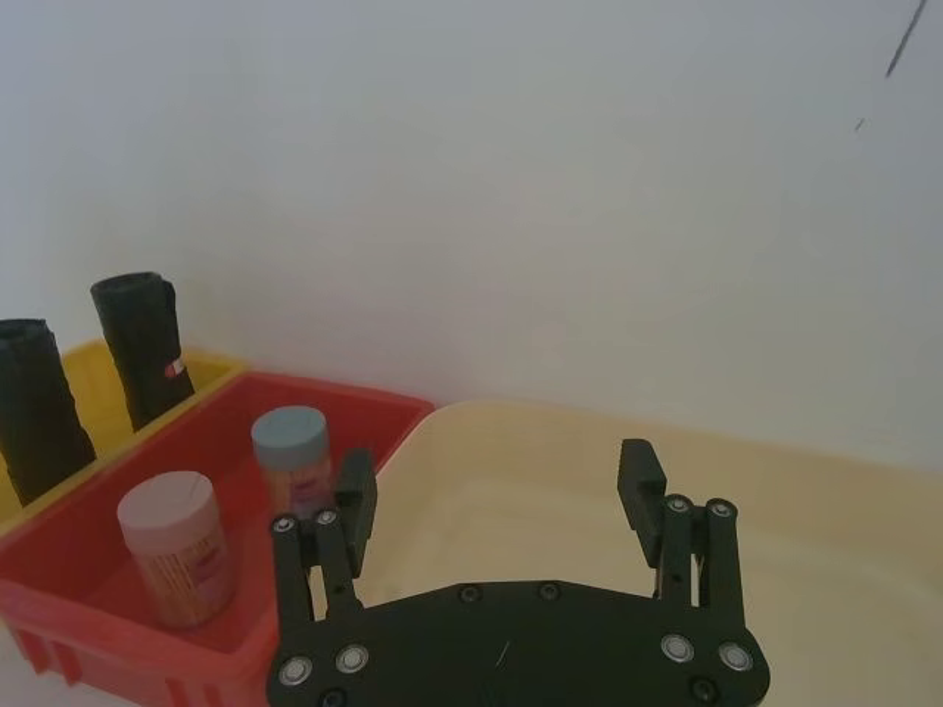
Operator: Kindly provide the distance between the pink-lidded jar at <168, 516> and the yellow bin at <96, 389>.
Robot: ~0.265 meters
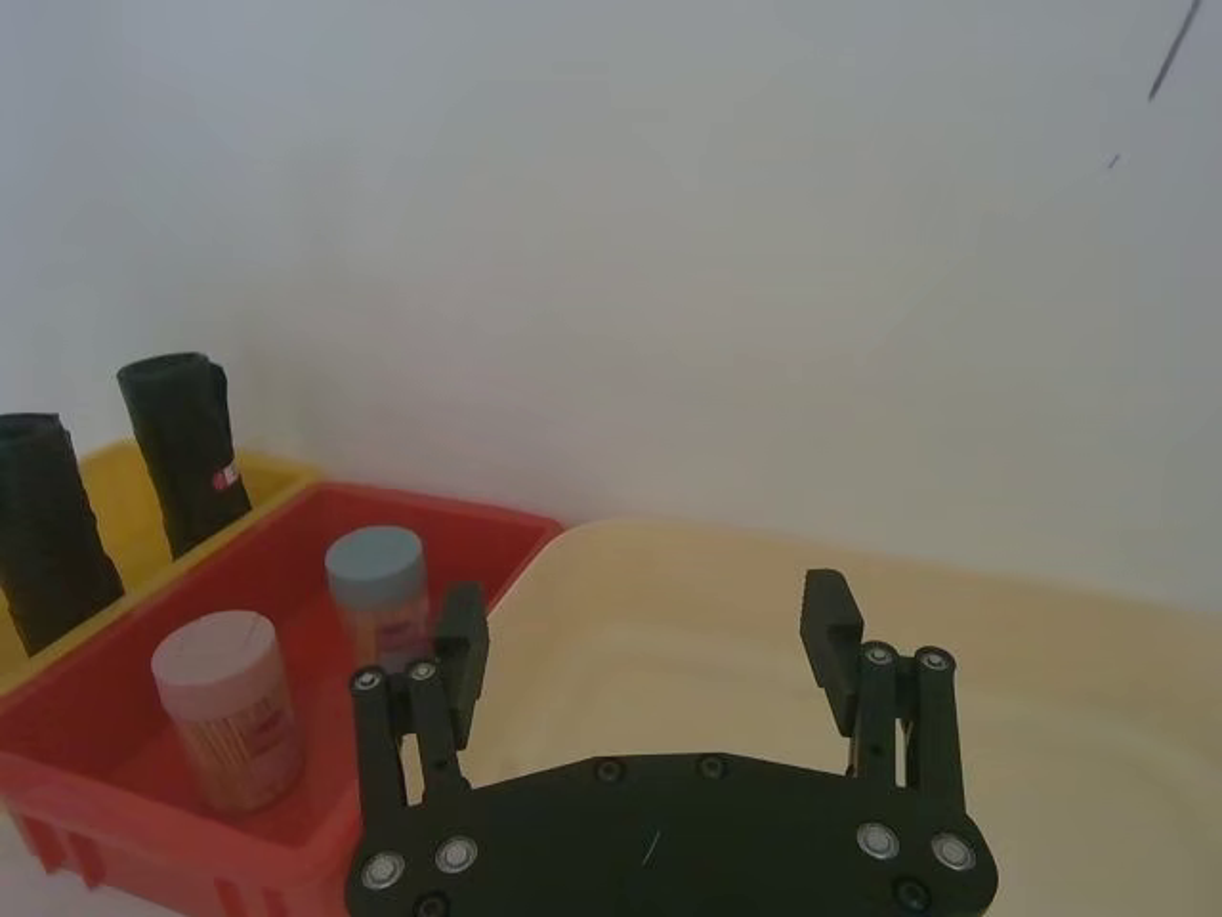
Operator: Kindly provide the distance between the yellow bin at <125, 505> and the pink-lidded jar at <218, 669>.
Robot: ~0.266 meters
